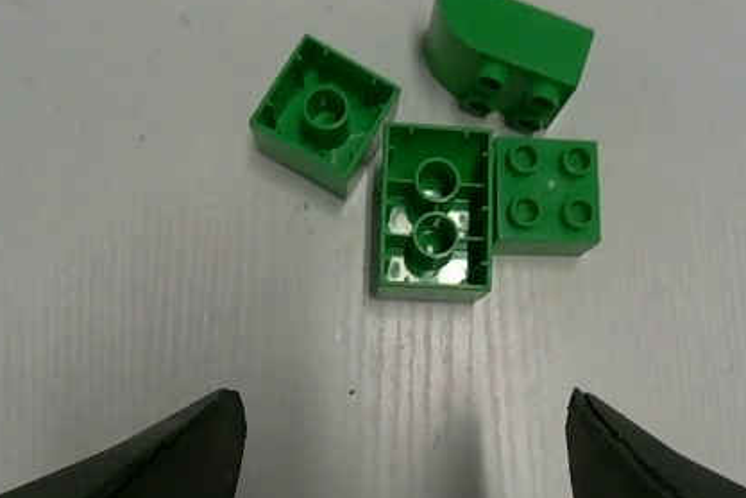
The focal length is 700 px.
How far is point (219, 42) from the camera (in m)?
0.22
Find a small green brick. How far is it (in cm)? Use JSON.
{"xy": [319, 119], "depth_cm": 20.8}
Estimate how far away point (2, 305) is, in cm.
20.1
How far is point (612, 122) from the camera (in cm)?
23.3
